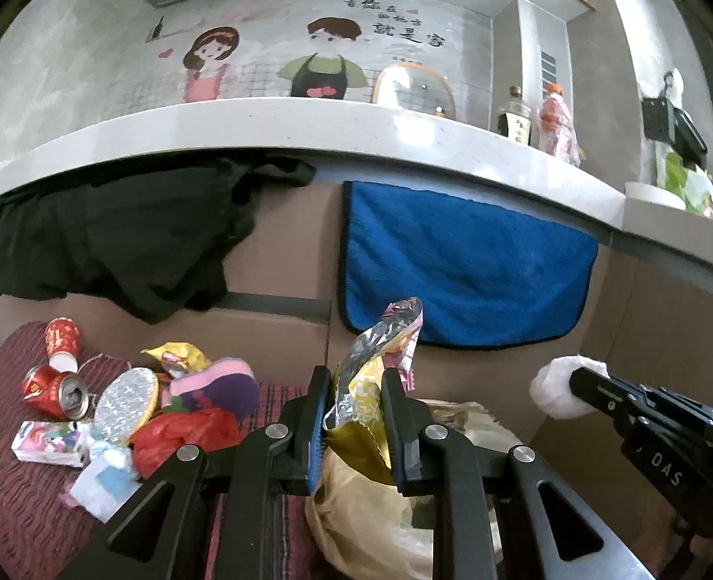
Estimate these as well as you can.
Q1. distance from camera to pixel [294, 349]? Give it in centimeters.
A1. about 34.2 cm

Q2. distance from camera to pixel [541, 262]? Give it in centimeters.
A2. about 31.0 cm

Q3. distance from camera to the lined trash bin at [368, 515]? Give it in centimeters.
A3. about 19.1 cm

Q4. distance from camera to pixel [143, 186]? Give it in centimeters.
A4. about 24.6 cm

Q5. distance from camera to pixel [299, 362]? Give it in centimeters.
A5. about 34.8 cm

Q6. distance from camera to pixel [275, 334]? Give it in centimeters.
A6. about 33.3 cm

